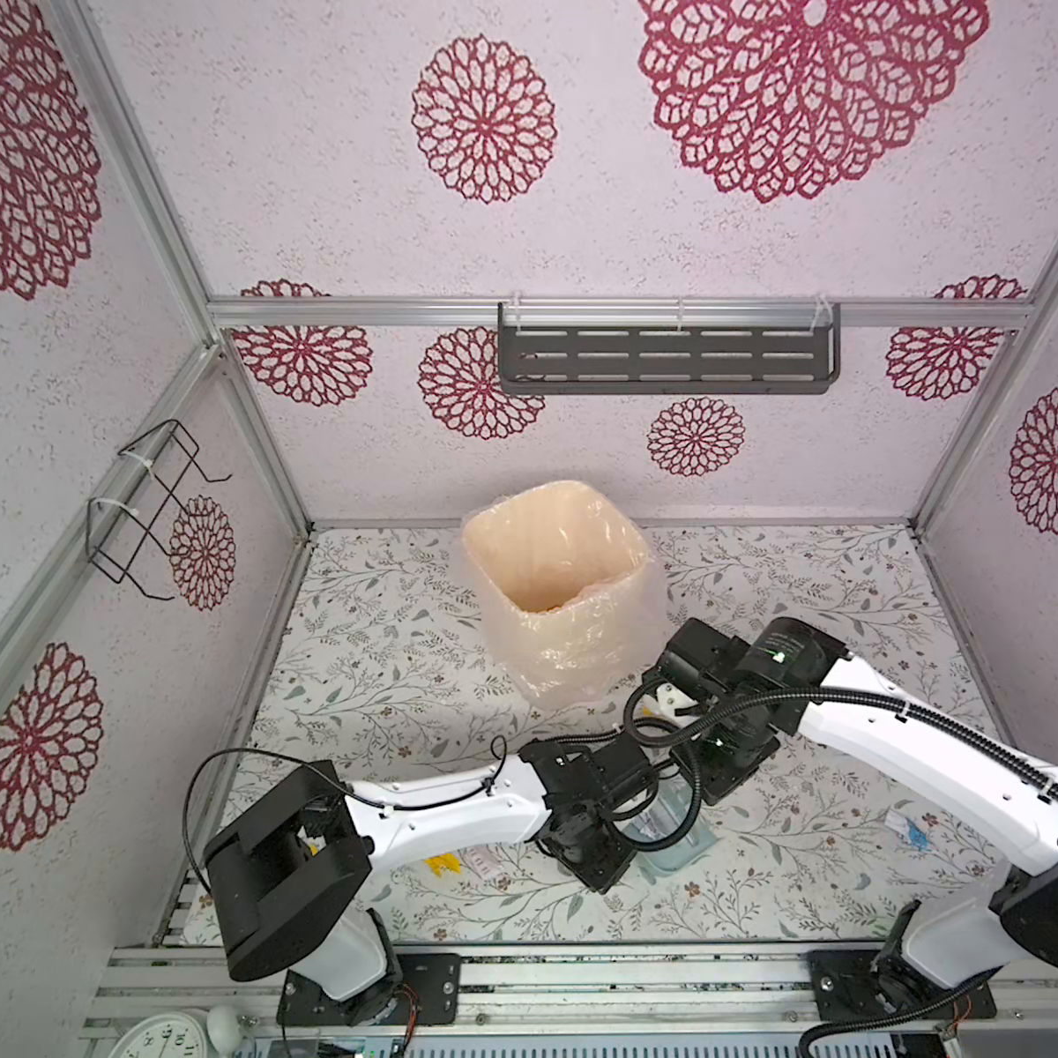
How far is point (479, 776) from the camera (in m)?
0.548
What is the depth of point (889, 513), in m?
1.276
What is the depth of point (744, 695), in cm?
50.9
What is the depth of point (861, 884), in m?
0.839
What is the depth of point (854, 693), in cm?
47.8
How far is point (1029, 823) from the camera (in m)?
0.425
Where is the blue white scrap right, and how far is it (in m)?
(902, 824), 0.869 m
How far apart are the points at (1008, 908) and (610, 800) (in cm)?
34.3
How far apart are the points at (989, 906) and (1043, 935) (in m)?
0.050
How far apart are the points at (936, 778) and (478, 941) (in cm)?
58.3
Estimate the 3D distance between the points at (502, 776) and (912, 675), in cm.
75.4
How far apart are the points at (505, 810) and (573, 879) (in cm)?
35.7
